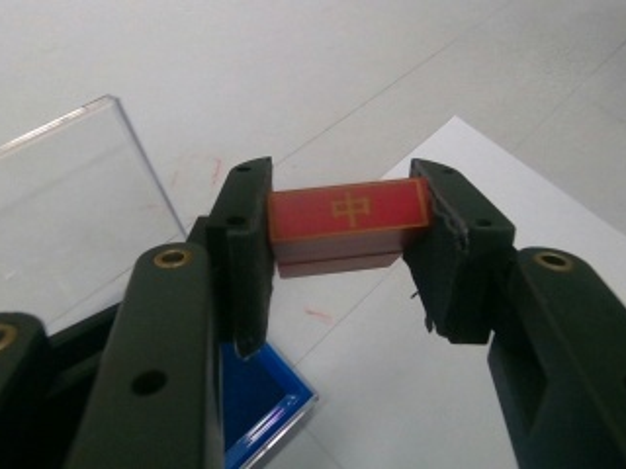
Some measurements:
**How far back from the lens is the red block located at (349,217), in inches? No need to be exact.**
Looks like 4 in.

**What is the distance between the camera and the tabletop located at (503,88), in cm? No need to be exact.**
About 31 cm from the camera.

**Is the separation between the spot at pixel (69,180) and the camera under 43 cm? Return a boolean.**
True

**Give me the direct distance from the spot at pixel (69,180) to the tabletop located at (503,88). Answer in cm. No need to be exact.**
About 29 cm, straight-line.

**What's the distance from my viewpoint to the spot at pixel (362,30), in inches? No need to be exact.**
The spot at pixel (362,30) sits about 13 in away.

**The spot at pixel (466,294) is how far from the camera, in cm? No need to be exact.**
Close to 8 cm.

